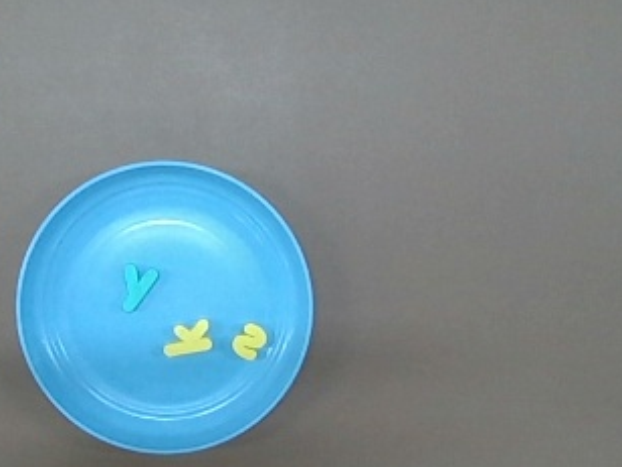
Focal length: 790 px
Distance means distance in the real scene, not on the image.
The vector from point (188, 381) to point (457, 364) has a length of 191 mm.
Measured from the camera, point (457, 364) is 569 mm away.
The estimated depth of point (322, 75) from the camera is 542 mm.
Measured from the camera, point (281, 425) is 552 mm away.
